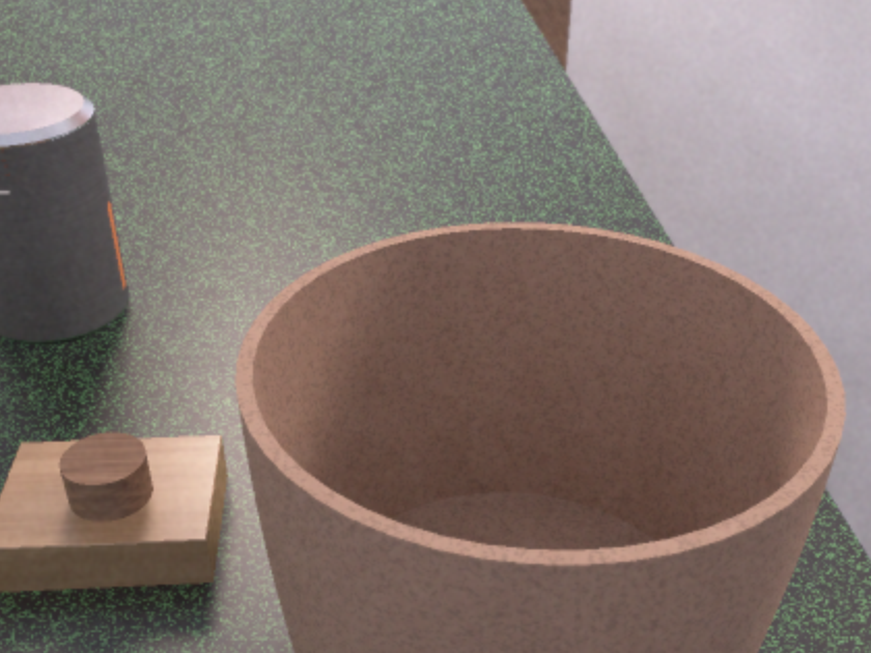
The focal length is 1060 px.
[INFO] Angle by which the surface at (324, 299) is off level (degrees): 89
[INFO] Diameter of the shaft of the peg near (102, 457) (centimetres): 3.2
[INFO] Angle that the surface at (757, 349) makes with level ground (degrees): 88
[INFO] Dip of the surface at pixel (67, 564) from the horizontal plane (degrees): 90
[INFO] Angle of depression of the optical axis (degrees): 32
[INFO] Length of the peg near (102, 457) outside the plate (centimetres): 1.8
